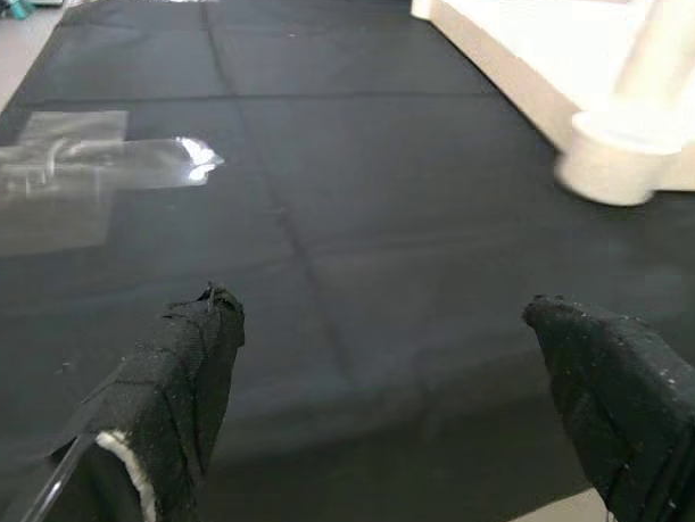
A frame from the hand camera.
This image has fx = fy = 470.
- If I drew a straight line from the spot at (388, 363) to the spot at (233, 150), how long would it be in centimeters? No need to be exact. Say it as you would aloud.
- eighteen centimetres
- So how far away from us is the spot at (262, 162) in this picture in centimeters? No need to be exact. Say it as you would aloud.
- twenty-eight centimetres
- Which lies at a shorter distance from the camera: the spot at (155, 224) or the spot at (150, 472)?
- the spot at (150, 472)
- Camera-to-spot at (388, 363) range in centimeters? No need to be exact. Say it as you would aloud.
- eighteen centimetres
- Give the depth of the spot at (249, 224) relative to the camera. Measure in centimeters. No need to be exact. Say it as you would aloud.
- twenty-three centimetres
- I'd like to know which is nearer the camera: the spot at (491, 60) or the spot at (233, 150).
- the spot at (233, 150)
